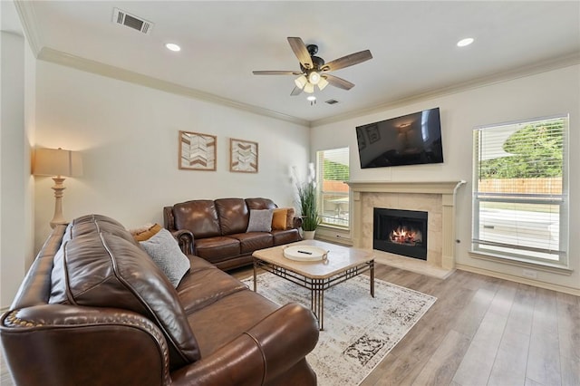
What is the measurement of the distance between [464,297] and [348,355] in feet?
5.48

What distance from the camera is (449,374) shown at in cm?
158

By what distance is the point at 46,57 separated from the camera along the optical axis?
278 centimetres

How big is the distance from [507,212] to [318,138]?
3.50 metres

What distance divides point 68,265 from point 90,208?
2878mm

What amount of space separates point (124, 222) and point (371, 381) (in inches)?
132

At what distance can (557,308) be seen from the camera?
7.86ft

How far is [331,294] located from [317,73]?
2327mm

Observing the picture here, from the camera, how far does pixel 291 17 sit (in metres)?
2.17

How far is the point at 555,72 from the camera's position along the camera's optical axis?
9.21 feet

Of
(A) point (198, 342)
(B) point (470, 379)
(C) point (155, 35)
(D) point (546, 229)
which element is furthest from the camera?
(D) point (546, 229)

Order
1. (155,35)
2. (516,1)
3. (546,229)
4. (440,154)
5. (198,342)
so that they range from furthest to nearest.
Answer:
(440,154)
(546,229)
(155,35)
(516,1)
(198,342)

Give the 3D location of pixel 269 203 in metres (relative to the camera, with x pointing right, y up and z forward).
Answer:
(-0.37, -0.19, 4.52)

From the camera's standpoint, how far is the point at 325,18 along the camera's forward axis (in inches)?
86.0

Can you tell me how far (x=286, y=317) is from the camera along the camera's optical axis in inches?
41.0

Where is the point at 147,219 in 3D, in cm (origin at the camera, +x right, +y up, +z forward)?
(-202, -38, 352)

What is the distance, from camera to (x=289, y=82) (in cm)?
350

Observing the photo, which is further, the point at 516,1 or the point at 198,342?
the point at 516,1

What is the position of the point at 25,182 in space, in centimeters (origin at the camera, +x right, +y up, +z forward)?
(-248, 10, 233)

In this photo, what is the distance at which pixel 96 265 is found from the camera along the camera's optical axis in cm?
79

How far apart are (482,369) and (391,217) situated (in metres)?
2.89

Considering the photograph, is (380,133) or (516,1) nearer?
(516,1)

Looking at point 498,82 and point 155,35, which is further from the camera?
point 498,82
